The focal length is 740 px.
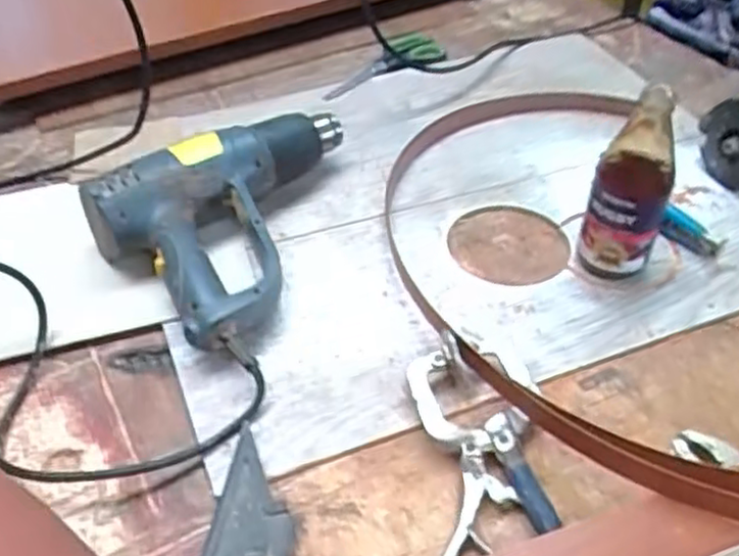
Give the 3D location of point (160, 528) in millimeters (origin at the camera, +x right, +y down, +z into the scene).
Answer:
(-138, 165, 491)

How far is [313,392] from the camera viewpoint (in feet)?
1.86

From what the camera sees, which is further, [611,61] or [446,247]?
[611,61]

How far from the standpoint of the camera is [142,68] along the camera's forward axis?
2.812 ft

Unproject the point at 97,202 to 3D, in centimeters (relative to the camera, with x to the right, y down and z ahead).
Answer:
(-22.4, -6.2, 61.2)

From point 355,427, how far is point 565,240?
290 mm

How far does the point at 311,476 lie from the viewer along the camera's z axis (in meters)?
0.52

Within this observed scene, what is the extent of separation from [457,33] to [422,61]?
3.87 inches

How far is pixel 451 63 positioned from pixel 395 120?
0.12 m

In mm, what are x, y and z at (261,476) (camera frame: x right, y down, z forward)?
(-74, 137, 514)

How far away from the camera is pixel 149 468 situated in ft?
1.66

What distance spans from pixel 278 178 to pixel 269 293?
16.8cm

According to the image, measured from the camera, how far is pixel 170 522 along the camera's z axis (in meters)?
0.49

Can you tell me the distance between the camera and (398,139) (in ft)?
2.59

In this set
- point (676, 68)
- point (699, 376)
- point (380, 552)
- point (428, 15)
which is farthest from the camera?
point (428, 15)

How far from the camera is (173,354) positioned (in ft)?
1.96

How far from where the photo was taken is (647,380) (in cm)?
57.5

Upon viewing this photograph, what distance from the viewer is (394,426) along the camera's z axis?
54.7cm

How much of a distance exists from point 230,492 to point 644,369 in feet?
1.08

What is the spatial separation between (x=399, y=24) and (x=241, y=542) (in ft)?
2.47

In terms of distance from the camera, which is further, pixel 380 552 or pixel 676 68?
pixel 676 68

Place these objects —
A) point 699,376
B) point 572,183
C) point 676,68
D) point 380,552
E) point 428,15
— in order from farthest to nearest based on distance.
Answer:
point 428,15, point 676,68, point 572,183, point 699,376, point 380,552
